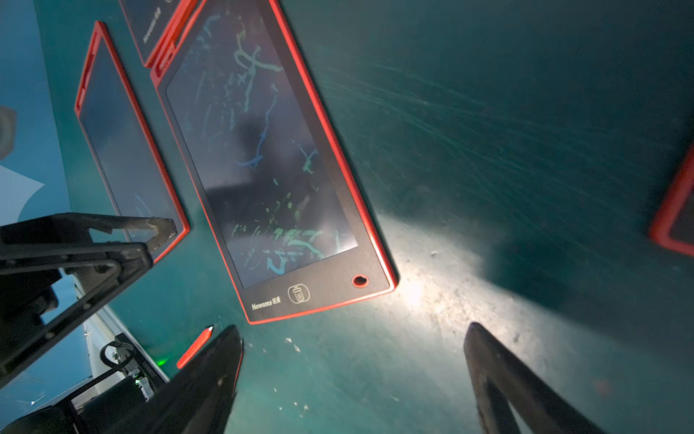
Operator: Which direction, left or right, aligns the end effector with the red-framed tablet seen at column 302, row 250?
Options: right | left
Robot: left
Operator: How far is the red-framed tablet seen at column 302, row 250 from where the picture was taken?
Options: 16.5 centimetres | 7.7 centimetres
Robot: 16.5 centimetres
